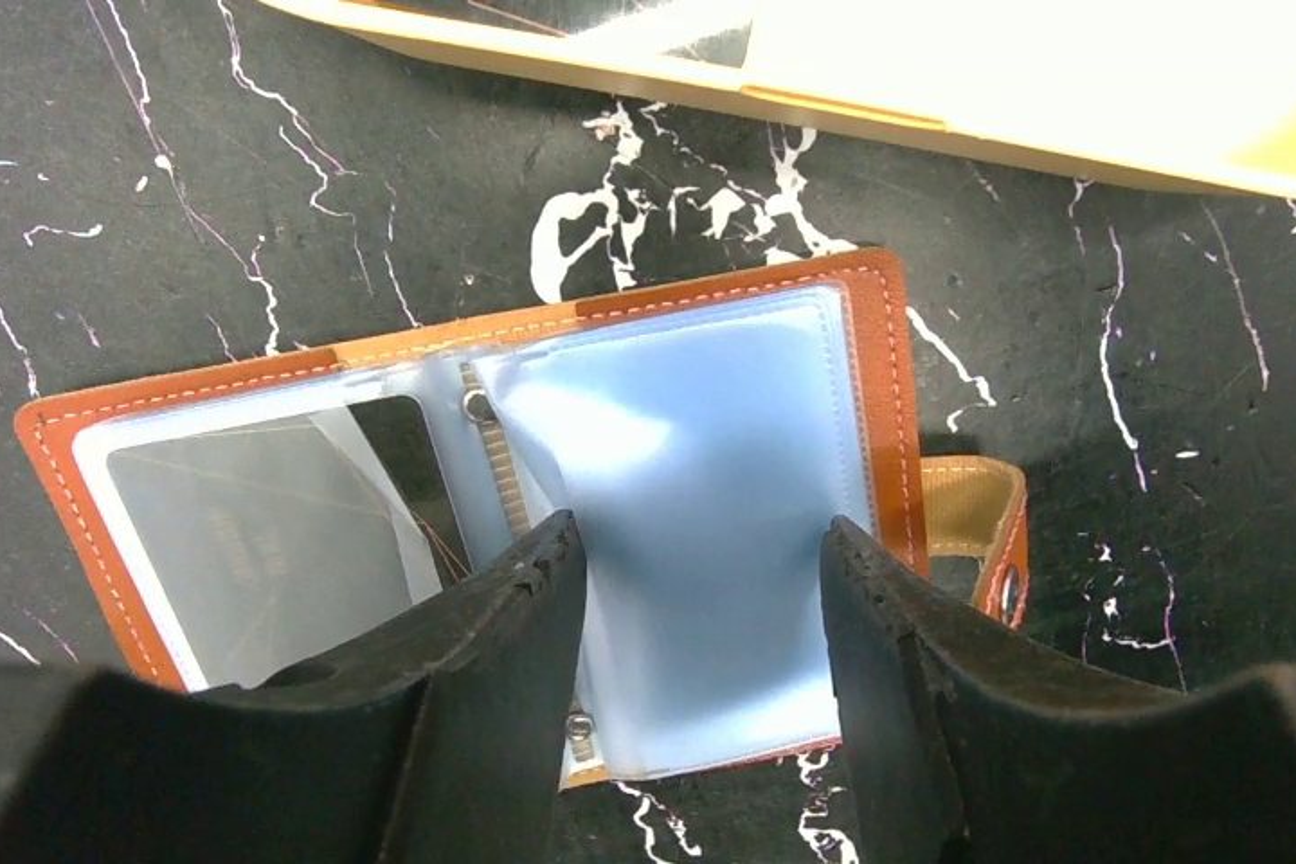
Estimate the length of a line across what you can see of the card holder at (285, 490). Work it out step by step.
Real size ~ 17.7 cm
Edges: (114, 629), (981, 471)
Size in pixels = sqrt((981 - 114)**2 + (629 - 471)**2) = 881 px
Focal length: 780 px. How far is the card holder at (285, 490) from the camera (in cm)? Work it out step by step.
Distance = focal length * real size / size in pixels = 780 * 17.7 / 881 = 15.7 cm
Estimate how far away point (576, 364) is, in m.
0.134
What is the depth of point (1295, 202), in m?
0.140
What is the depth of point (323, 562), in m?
0.153
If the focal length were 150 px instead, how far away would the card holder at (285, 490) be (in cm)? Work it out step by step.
Distance = focal length * real size / size in pixels = 150 * 17.7 / 881 = 3.0 cm
